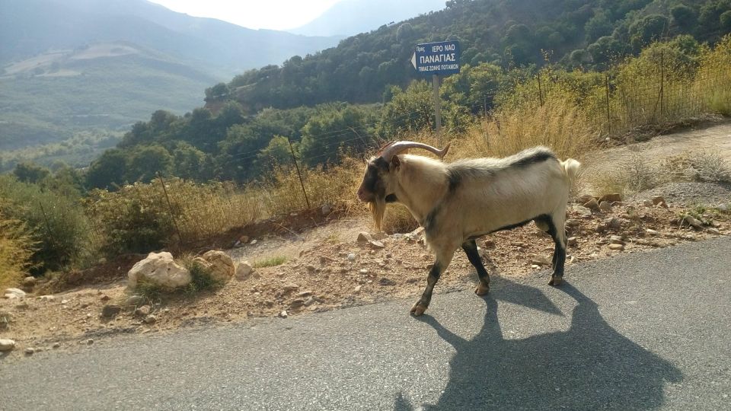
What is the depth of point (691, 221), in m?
5.742
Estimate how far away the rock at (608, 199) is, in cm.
692.2
